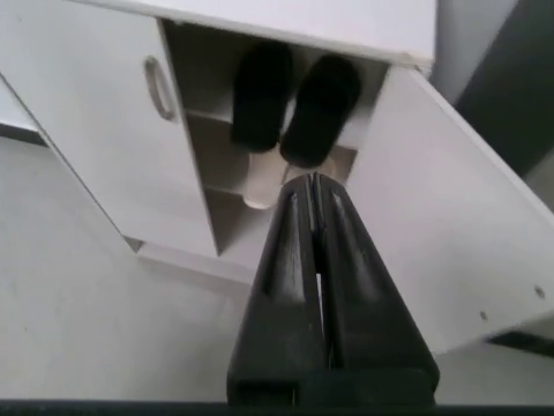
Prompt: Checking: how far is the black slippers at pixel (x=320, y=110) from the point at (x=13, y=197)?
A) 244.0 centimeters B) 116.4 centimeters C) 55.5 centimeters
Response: B

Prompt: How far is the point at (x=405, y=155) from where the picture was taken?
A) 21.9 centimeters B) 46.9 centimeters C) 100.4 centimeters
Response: B

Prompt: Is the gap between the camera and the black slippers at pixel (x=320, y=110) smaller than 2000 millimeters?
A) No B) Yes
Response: B

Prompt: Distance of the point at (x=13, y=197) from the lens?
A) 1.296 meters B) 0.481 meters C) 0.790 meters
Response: A

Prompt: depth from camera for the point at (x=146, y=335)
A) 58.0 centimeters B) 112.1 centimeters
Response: B

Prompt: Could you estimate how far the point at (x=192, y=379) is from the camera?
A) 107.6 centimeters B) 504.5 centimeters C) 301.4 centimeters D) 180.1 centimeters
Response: A

